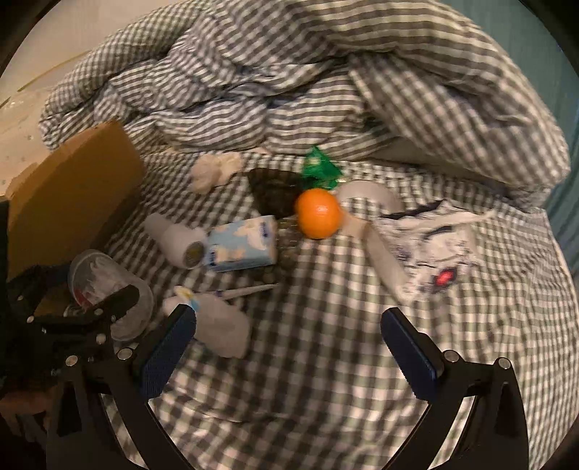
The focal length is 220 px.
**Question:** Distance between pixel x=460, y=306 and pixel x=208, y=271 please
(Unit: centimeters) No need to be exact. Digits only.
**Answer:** 28

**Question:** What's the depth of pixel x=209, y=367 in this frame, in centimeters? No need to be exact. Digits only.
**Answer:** 16

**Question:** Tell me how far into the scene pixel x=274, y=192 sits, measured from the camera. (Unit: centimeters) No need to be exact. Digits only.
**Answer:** 26

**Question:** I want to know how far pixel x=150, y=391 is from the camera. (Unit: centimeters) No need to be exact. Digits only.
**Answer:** 6

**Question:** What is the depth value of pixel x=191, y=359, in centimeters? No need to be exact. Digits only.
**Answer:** 17

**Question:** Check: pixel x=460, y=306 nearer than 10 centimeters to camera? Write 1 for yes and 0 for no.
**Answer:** 0

